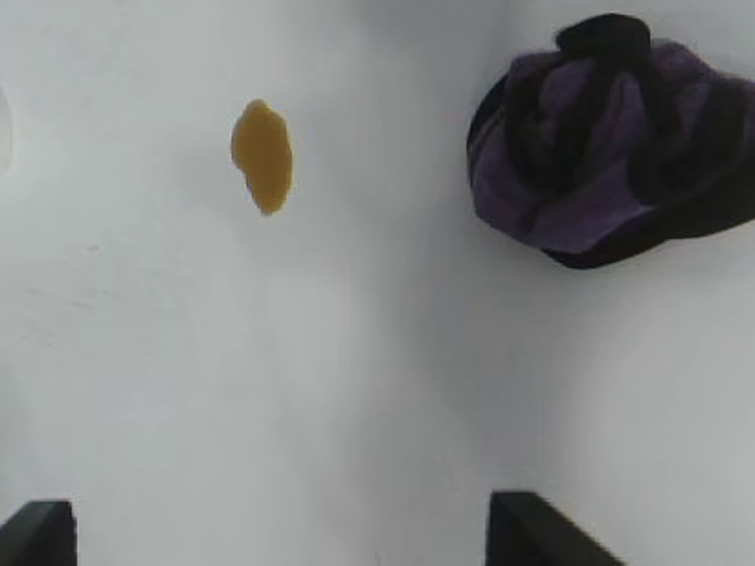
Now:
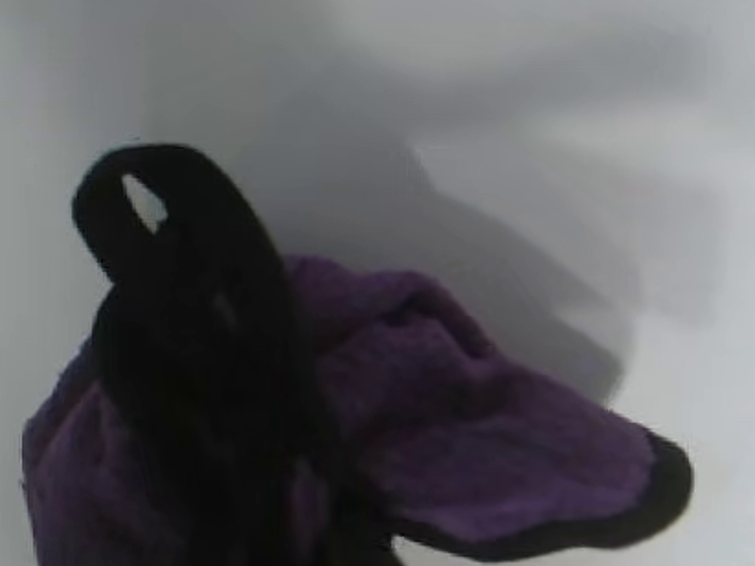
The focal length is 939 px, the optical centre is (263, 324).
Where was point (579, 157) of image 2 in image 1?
[679, 8]
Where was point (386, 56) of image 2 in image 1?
out of view
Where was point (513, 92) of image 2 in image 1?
out of view
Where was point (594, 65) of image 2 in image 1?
out of view
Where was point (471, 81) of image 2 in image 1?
out of view
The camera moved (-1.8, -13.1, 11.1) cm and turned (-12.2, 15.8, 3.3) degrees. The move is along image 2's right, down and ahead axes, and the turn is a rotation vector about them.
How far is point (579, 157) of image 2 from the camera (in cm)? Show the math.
Same point in image 1: (679, 8)
Lens distortion: small
With the camera's turn undone = (679, 8) rotated by (12.2, -15.8, -3.3) degrees = (397, -217)
Parallax in y = -217 - 157 = -374 px
Pixels from centre = -217 - 324 = -541 px
Depth = (focal length * move down - pixels from centre * move ahead) / parallax = (939 * (-13.1) - (-541) * 11.1) / (-374) = (-12300.9 - (-6005.1)) / (-374) = -6295.8 / (-374) = 16.8 cm
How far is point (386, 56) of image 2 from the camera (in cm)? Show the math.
Same point in image 1: out of view, so can't triangulate
Estimated depth ~ 17.9 cm
